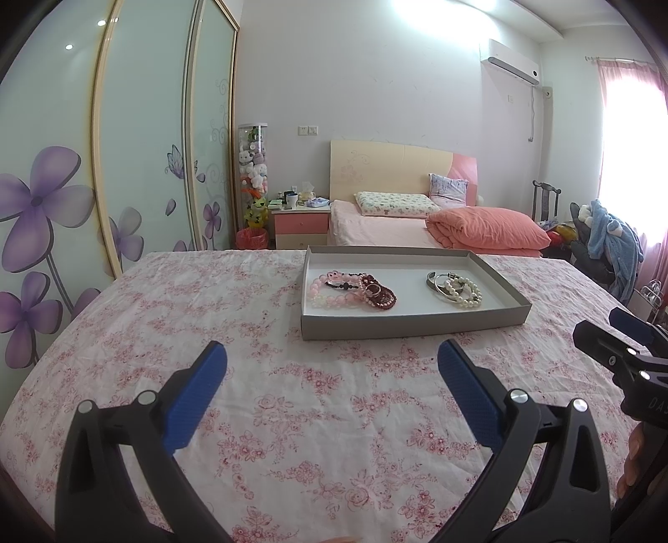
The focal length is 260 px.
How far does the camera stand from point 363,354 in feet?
0.874

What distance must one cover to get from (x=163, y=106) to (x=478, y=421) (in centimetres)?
151.6

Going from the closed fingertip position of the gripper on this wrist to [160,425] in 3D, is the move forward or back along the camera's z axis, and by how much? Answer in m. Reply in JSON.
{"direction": "back", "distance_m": 0.077}

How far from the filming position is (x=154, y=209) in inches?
39.13

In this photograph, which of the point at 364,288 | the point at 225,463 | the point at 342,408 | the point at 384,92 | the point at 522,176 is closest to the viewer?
the point at 225,463

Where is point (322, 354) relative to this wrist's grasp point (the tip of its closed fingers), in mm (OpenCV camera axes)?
(-11, 53, 135)

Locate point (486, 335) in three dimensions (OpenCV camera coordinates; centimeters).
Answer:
(20.3, 8.3, 28.8)

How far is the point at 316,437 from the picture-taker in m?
0.176

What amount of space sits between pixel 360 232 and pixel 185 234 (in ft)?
3.520

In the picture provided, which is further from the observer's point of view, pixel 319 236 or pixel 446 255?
pixel 319 236

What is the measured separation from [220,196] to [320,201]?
2.732 feet

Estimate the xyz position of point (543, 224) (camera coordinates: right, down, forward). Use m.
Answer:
(2.083, -0.470, 1.866)

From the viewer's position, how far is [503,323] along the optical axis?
29.3 centimetres

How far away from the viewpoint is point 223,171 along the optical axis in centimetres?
185.7

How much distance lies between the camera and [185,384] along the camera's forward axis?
7.1 cm

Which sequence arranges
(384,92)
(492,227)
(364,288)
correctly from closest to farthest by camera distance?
(364,288) < (492,227) < (384,92)

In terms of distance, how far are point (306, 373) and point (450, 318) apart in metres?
0.176

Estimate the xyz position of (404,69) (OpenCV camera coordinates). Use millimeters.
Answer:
(670, -1893, 1768)

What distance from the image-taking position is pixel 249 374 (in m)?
0.233

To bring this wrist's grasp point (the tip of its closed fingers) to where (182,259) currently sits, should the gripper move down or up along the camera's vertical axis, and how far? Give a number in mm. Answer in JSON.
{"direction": "up", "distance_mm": 62}

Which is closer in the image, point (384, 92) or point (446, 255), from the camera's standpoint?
point (446, 255)

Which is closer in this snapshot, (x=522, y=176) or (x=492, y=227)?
(x=492, y=227)

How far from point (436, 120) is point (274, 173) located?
163.2cm

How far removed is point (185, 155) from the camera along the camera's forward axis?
122.5cm

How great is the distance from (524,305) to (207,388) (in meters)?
0.375

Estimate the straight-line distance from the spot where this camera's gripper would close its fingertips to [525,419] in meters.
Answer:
0.099

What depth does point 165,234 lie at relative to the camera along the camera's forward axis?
112.1 cm
